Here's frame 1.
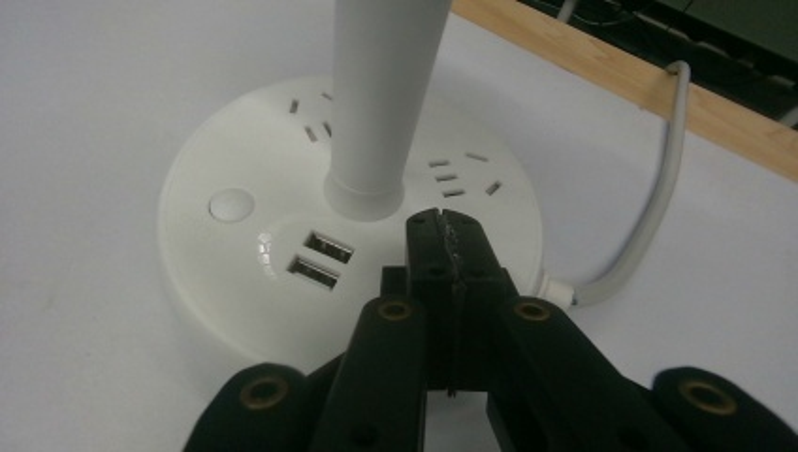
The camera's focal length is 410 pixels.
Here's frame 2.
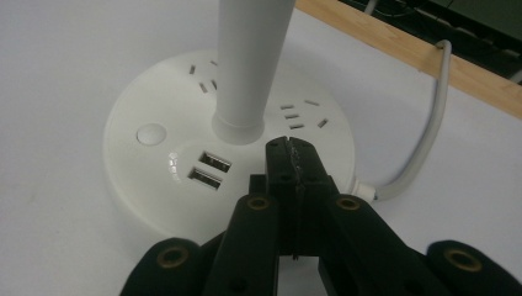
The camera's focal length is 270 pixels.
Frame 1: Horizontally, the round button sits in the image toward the left.
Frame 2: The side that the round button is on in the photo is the left.
